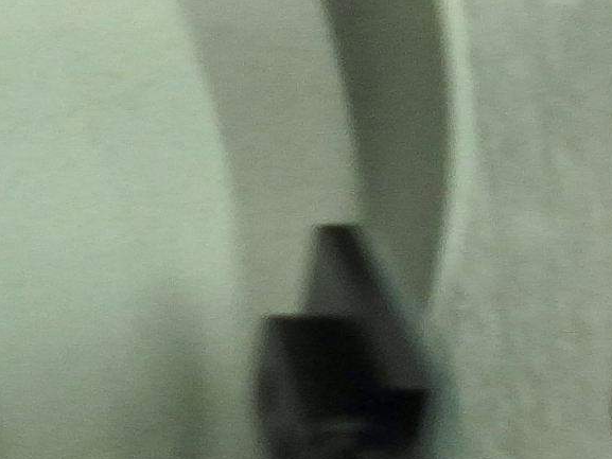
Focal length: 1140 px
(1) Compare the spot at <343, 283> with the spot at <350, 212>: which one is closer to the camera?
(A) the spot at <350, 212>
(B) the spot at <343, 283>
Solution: (B)
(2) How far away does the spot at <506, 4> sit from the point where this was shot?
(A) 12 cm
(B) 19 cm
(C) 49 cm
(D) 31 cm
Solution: (B)
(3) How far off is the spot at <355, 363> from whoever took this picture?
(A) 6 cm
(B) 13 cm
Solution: (B)
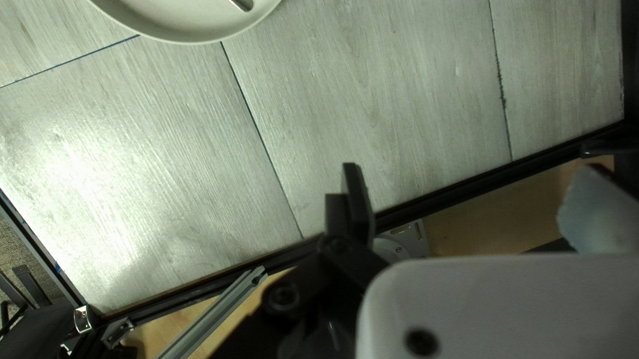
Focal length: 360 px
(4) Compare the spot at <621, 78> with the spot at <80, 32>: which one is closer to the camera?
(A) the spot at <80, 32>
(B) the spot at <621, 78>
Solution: (A)
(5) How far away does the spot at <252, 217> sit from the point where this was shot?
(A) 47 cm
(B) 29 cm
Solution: (A)
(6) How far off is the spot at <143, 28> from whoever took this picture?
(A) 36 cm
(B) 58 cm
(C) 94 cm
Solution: (A)
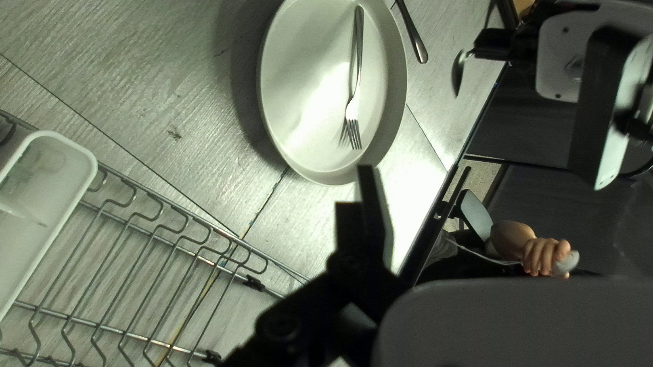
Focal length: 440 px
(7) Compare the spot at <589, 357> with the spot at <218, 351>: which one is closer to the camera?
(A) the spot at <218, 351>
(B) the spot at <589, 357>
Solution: (B)
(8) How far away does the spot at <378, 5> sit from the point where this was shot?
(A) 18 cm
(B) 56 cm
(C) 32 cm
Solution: (B)
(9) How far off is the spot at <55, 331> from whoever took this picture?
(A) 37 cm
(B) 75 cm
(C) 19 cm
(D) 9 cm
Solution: (A)
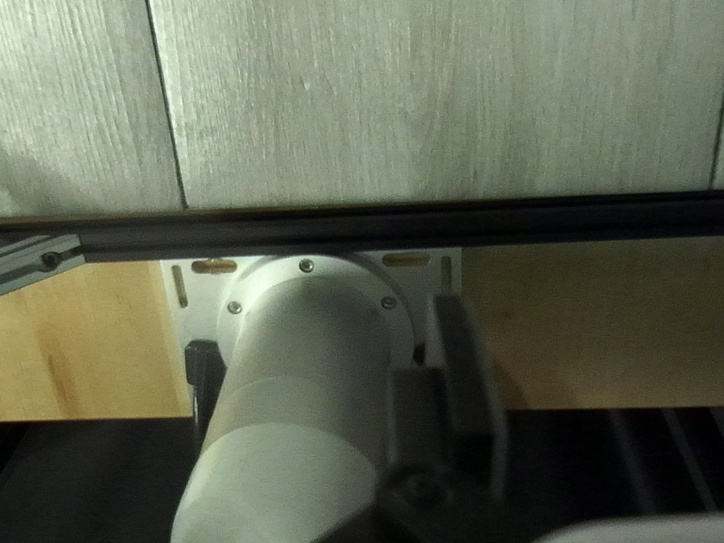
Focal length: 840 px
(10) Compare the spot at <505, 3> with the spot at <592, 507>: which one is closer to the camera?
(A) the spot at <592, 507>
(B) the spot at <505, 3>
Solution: (B)
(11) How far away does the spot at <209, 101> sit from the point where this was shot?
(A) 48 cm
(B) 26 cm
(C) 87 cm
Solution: (A)
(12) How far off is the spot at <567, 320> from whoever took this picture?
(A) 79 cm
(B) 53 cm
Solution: (B)
